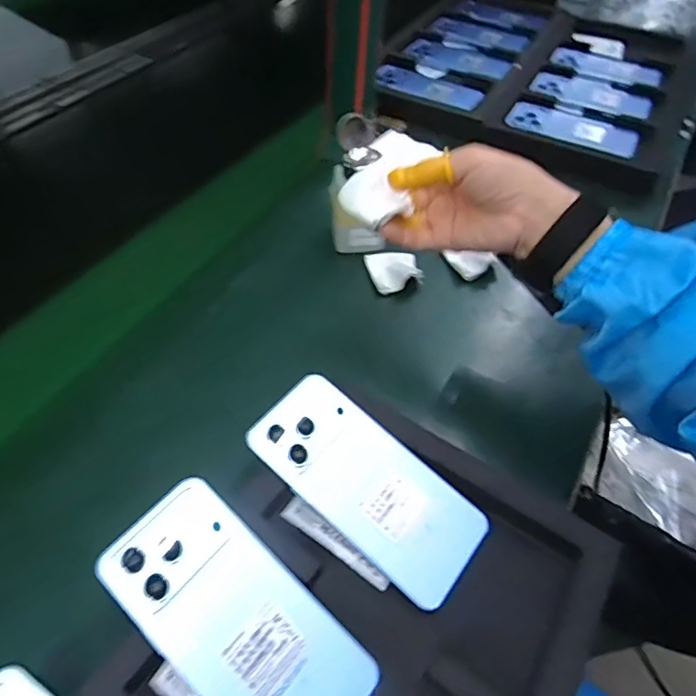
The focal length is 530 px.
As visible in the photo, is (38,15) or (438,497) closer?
(438,497)

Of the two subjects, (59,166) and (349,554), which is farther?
(59,166)

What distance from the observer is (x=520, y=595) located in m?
0.341

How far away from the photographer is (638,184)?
625 mm

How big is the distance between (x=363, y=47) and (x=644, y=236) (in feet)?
1.147

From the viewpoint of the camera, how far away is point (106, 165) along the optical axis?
3.654ft

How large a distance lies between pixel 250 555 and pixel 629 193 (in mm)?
594

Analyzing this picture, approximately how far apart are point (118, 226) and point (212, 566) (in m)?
1.001

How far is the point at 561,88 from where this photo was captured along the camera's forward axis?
0.751 metres

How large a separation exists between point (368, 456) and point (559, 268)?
18.6 centimetres

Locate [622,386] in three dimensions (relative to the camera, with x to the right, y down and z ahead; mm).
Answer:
(185, 25, 368)

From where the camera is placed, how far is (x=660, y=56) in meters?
0.817

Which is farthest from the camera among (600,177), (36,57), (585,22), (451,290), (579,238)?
(36,57)

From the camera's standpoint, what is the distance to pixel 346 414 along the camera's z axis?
390 millimetres

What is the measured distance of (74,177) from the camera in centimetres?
108.9

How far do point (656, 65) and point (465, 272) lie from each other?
1.903 ft

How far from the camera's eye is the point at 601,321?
13.43 inches

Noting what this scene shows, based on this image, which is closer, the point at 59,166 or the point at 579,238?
the point at 579,238

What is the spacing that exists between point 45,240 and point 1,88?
0.324 m

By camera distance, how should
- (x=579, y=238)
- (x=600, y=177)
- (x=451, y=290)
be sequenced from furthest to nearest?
(x=600, y=177) > (x=451, y=290) > (x=579, y=238)

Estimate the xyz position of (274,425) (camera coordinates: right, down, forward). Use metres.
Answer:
(-0.052, 0.054, 0.370)

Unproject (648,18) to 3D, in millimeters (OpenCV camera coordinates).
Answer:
(551, -605, 953)

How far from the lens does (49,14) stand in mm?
1198
